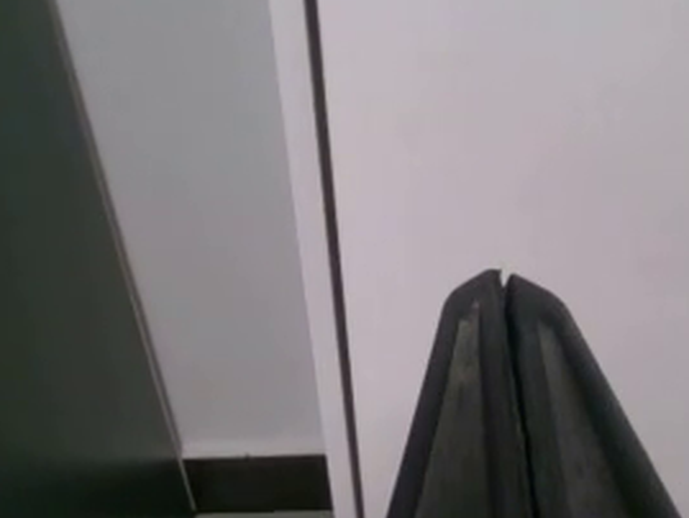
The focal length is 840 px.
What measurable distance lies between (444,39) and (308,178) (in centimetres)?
5.2

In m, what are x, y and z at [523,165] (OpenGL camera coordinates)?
(0.048, 0.025, -0.226)

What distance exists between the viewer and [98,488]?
0.51 meters

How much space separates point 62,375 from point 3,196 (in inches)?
4.17

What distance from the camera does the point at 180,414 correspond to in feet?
2.14

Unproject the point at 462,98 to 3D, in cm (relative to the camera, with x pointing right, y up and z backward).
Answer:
(3.0, 4.0, -21.6)

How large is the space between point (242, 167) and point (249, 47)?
7.5 cm

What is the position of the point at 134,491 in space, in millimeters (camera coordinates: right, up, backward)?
(-138, -155, -568)

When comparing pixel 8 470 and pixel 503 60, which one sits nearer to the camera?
pixel 503 60

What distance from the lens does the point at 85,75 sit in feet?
1.64

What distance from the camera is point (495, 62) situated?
0.689ft

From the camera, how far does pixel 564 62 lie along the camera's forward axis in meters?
0.21

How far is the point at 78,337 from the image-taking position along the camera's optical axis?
491mm

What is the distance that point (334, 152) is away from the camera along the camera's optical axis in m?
0.23

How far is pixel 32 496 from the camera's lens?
425 mm

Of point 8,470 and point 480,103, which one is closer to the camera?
point 480,103

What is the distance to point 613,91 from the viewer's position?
21.3cm

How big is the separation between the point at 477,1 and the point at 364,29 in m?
0.03

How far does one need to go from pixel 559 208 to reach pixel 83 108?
0.35 metres

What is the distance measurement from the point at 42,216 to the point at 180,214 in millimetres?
107

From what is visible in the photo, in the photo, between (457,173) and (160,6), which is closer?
(457,173)
